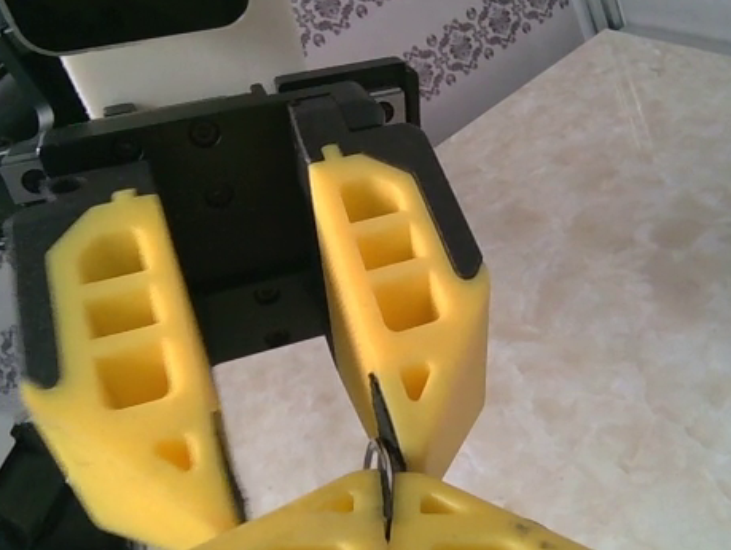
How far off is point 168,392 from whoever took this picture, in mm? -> ~108 mm
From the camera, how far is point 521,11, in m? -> ~0.782 m
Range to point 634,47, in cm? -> ~70.3 cm
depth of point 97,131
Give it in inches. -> ~5.2 in
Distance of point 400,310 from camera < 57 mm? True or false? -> False
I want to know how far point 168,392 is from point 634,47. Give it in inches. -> ~29.2 in
